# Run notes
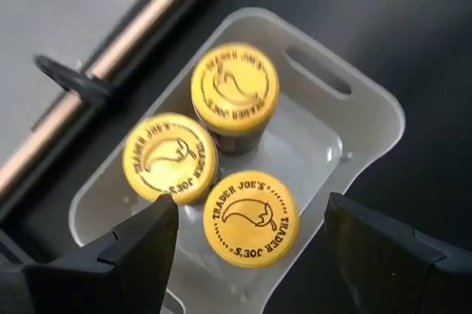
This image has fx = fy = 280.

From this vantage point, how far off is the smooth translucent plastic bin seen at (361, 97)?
7.8 in.

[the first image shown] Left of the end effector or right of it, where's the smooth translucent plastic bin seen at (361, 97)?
Right.

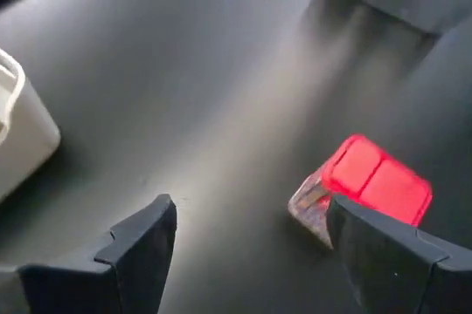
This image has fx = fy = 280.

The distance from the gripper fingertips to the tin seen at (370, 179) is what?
4.6 in.

